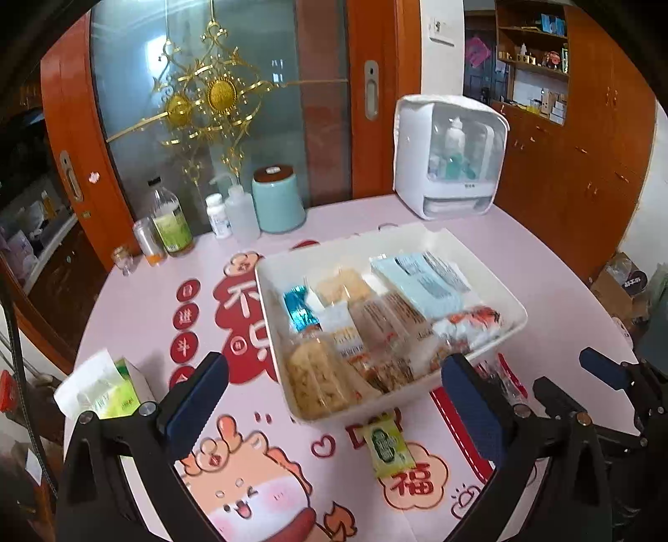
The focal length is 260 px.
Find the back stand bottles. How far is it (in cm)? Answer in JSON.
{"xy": [168, 222], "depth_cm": 45.9}
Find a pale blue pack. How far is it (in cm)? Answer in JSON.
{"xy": [413, 277], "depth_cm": 36.2}
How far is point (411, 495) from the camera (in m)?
0.202
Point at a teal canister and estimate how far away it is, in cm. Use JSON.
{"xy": [277, 200], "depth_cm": 50.6}
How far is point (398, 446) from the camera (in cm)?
23.5
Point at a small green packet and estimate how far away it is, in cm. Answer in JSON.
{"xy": [385, 448], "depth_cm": 23.4}
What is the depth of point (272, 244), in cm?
53.5
